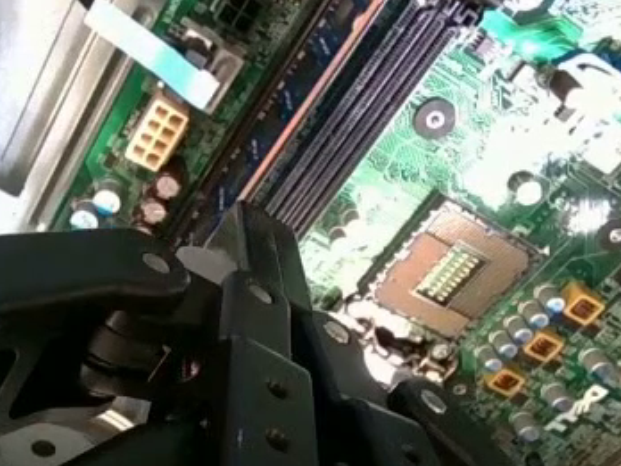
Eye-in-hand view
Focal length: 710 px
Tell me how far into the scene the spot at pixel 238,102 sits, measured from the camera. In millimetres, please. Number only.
196
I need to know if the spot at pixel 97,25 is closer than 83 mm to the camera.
No
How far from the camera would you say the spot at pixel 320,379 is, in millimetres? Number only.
109
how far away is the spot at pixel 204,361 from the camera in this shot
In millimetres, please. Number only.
100
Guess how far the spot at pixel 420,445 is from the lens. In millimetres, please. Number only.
98
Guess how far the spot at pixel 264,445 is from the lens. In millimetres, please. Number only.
79
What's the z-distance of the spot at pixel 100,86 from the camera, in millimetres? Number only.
199
